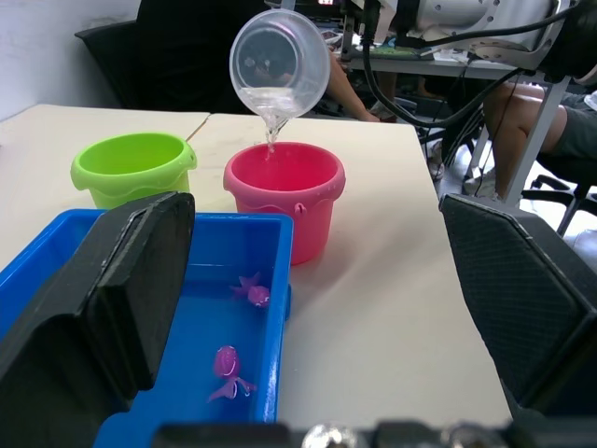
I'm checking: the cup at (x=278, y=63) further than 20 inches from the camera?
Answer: Nope
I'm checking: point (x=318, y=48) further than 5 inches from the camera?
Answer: Yep
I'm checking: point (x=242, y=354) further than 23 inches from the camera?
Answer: Nope
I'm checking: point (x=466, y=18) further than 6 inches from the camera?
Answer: Yep
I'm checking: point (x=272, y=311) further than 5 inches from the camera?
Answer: Yep
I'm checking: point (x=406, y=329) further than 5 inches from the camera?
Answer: Yep
